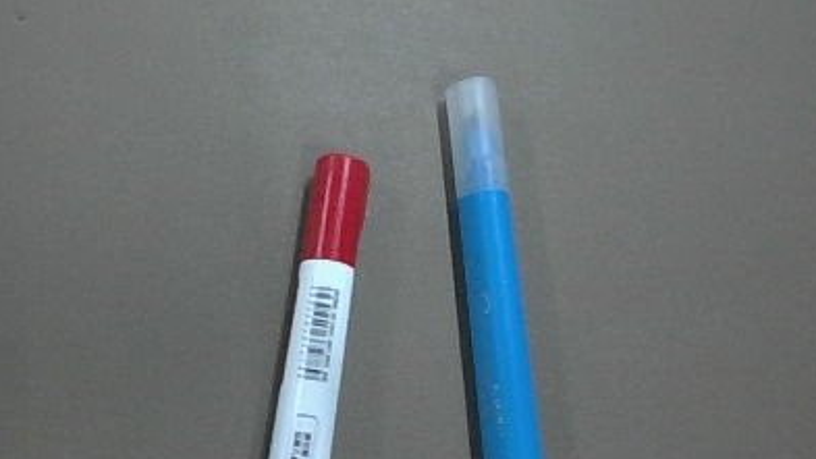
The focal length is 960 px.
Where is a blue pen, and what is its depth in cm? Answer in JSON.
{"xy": [499, 337], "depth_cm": 25.7}
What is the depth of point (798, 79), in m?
0.323
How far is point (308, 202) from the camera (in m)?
0.275
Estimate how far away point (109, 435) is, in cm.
24.1
